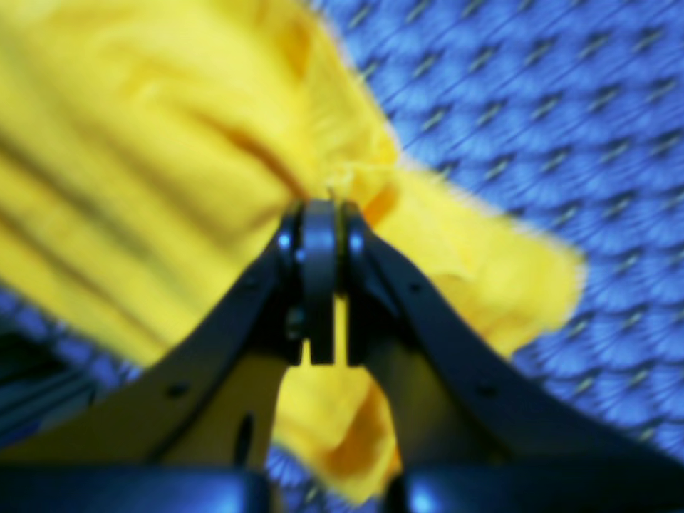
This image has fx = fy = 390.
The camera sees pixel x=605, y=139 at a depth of 199 millimeters.
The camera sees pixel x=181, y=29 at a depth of 159 millimeters.
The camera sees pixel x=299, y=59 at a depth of 168 millimeters.
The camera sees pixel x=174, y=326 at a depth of 168 millimeters.
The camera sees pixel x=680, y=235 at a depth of 202 millimeters.
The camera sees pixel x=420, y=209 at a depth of 170 millimeters.
